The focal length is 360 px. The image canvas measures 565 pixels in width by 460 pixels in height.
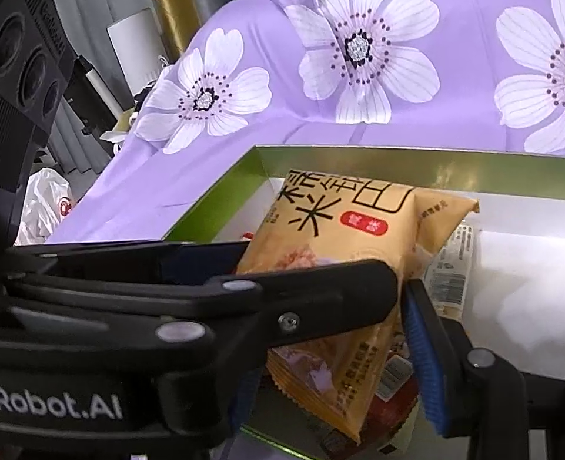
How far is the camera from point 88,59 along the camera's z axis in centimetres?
132.9

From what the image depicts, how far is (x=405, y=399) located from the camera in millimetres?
144

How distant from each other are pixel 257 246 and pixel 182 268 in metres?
0.035

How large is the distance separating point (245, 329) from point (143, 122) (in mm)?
572

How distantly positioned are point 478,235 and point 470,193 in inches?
1.39

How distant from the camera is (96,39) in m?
1.230

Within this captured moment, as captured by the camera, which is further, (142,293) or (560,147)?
(560,147)

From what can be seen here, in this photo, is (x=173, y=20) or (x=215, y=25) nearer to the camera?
(x=215, y=25)

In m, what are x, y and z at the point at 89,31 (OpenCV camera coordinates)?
(-0.877, -0.808, 1.224)

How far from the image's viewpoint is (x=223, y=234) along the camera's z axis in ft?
0.953

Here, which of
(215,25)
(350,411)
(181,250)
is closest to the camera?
(350,411)

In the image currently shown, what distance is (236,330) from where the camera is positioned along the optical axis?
0.062 metres

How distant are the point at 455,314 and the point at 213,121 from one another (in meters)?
0.496

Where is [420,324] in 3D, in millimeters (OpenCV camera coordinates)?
(34, 25, 85)

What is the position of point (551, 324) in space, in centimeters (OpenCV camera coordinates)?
(15.6, 6.1, 16.6)

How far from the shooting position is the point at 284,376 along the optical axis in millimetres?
110

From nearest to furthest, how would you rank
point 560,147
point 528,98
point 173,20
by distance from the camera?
point 560,147 → point 528,98 → point 173,20

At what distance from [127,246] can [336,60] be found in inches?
16.05

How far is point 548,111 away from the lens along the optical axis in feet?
1.009

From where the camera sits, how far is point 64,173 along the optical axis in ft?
6.859

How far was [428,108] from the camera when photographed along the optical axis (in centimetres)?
41.6

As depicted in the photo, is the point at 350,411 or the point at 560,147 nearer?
the point at 350,411

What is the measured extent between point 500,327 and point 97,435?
0.691ft
